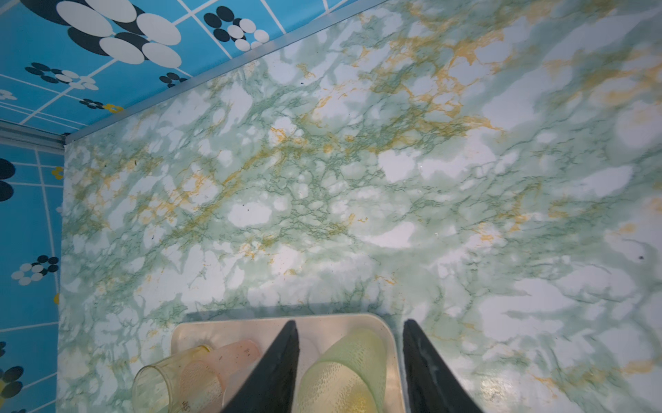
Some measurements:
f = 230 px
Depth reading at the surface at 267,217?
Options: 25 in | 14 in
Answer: 14 in
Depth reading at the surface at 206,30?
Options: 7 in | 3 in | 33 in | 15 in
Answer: 15 in
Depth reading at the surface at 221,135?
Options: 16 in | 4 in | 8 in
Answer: 16 in
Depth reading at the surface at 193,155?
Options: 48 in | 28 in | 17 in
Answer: 17 in
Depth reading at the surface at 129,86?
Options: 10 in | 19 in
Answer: 19 in
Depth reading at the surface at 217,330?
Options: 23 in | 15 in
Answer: 15 in
